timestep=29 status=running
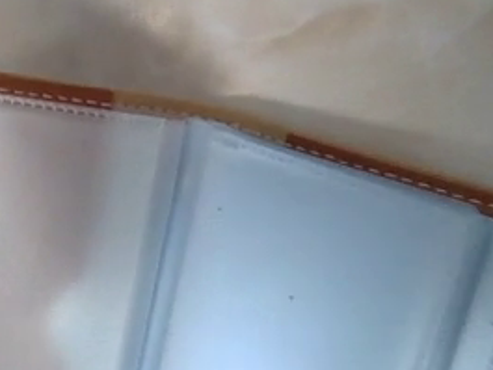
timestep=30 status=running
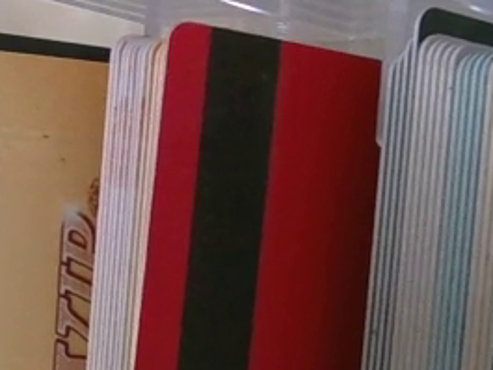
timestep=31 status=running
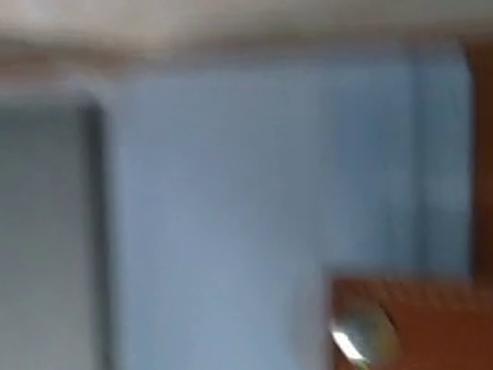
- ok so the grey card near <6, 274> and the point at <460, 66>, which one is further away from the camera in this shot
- the grey card near <6, 274>
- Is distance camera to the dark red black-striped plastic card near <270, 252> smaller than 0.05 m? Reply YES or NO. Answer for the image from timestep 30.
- NO
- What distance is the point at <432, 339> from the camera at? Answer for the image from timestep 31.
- 0.132 m
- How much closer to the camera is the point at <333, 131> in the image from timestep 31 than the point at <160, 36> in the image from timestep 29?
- 0.022 m
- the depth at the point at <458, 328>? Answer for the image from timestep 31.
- 0.130 m
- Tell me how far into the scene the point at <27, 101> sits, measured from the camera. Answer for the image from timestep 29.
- 0.134 m
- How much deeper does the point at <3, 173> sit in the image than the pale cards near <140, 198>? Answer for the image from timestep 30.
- 0.023 m
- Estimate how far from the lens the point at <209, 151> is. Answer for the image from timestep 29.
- 0.142 m
